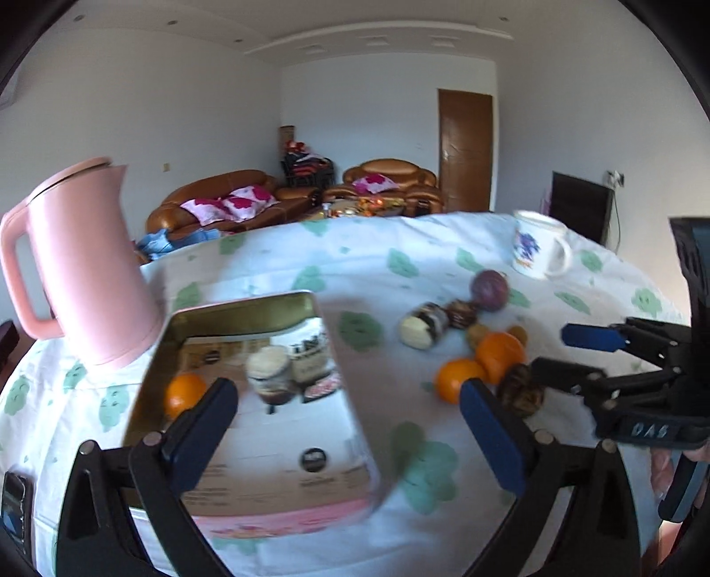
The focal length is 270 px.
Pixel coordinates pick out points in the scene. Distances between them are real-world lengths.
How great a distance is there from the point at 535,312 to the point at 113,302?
50.0cm

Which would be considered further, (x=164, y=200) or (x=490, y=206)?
(x=490, y=206)

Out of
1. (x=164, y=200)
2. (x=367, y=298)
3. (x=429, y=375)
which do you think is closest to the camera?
(x=429, y=375)

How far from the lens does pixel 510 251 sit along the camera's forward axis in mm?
435

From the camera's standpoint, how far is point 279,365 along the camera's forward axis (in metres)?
0.184

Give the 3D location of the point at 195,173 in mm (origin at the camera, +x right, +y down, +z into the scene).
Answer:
(-1707, -1472, 2459)

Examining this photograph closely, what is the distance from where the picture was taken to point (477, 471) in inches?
5.44

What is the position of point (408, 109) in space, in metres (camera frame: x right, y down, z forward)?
(0.947, -2.972, 3.306)

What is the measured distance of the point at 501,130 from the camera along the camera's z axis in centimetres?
295.5

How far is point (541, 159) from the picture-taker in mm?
2091

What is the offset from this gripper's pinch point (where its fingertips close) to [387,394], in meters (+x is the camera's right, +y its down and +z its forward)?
(0.032, 0.037, 0.074)

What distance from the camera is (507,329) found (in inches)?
9.48

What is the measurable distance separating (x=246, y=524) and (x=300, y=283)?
30.7 cm

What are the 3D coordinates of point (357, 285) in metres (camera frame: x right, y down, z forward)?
(0.014, -0.024, 0.358)

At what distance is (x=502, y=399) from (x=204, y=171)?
3.408 metres

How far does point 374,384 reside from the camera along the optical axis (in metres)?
0.216

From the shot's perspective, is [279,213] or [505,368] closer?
[505,368]

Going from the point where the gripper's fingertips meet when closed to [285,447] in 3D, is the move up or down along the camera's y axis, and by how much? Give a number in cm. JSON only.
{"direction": "down", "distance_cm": 6.4}

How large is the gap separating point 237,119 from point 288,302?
3880mm

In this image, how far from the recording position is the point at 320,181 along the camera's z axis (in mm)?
3761

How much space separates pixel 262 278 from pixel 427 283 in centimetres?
22.8

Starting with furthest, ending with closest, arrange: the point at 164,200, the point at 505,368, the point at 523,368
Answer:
the point at 164,200 > the point at 505,368 > the point at 523,368

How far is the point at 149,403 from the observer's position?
0.152 metres

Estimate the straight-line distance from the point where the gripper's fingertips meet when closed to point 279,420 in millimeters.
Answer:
90

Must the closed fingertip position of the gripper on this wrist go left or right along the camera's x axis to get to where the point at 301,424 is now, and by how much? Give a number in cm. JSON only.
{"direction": "left", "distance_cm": 3.2}

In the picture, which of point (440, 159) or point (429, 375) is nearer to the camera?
point (429, 375)

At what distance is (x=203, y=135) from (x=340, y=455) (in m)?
3.490
